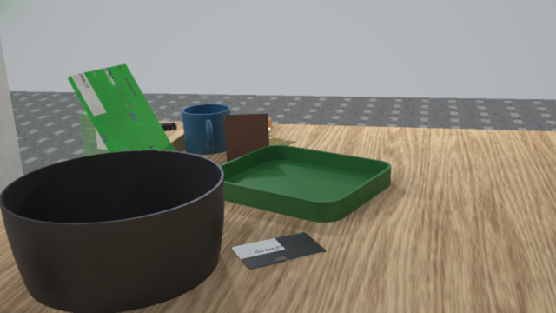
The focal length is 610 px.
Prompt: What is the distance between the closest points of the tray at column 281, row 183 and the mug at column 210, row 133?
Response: 76 mm

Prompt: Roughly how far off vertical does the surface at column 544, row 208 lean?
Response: 90°

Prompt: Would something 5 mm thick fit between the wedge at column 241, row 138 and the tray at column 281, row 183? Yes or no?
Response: Yes

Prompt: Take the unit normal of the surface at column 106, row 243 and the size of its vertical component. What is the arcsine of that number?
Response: 2°

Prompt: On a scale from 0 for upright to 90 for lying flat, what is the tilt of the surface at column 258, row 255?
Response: 90°

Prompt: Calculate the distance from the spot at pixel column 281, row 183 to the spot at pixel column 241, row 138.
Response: 131 mm

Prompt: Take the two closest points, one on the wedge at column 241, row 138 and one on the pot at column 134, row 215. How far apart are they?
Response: 235 mm

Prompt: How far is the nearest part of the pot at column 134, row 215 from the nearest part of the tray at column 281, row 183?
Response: 85 mm

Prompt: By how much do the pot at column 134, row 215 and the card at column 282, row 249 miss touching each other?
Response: 14 mm

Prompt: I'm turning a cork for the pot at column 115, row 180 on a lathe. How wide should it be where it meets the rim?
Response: 204 mm

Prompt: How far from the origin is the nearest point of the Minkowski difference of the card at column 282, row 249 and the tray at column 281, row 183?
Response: 32 mm

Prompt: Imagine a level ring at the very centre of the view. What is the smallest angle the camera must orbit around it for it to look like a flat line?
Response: 17°

